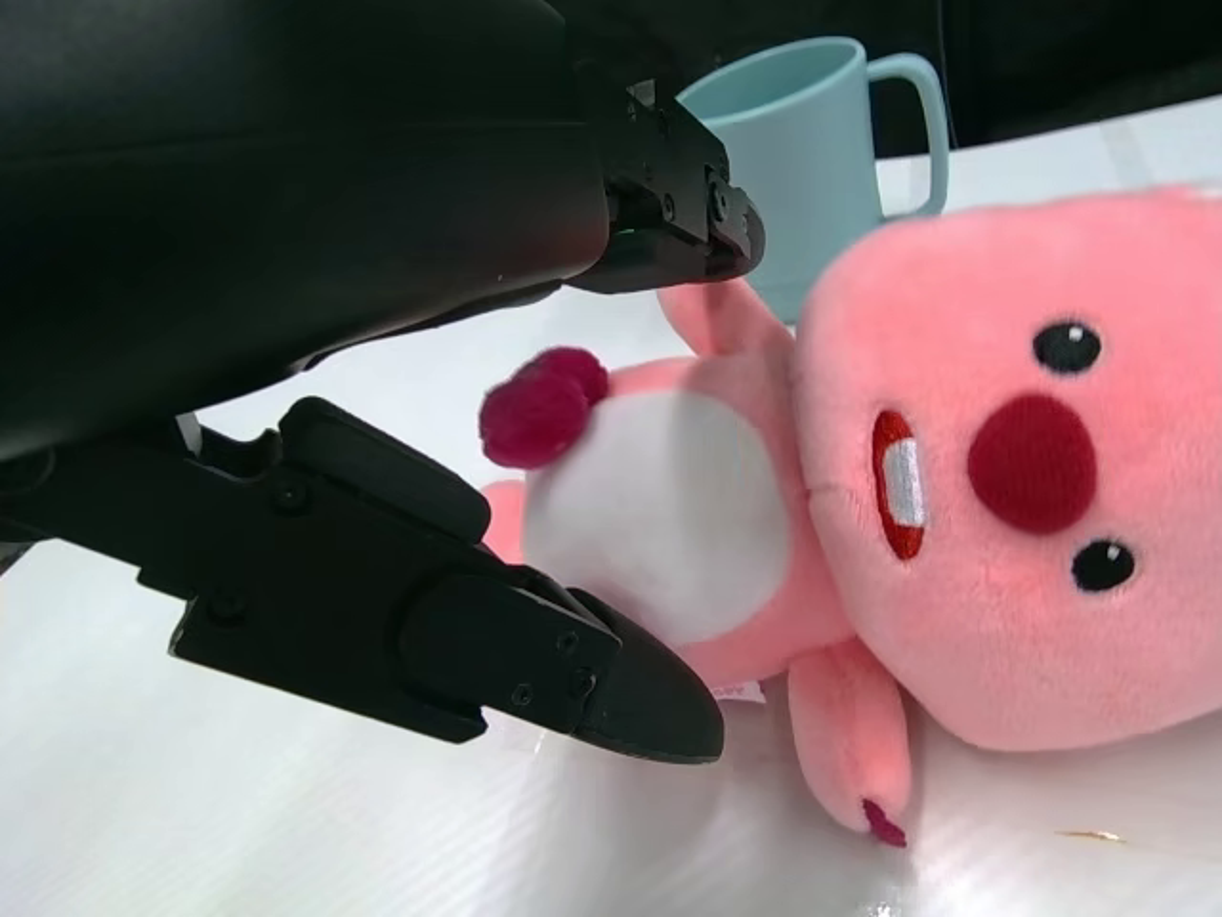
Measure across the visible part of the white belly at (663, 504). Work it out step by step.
True size ≈ 4.6 cm
Opposite edges: (572, 453), (783, 572)
Size in pixels = sqrt((783 - 572)^2 + (572 - 453)^2) = 242 px
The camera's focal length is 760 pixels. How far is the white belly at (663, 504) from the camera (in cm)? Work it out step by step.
Depth = focal length * true size / size in pixels = 760 * 4.6 / 242 = 14.4 cm
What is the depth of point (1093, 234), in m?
0.133
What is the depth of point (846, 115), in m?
0.284
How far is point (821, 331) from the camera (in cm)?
14.1
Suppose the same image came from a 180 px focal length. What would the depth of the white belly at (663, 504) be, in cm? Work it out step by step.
Depth = focal length * true size / size in pixels = 180 * 4.6 / 242 = 3.4 cm
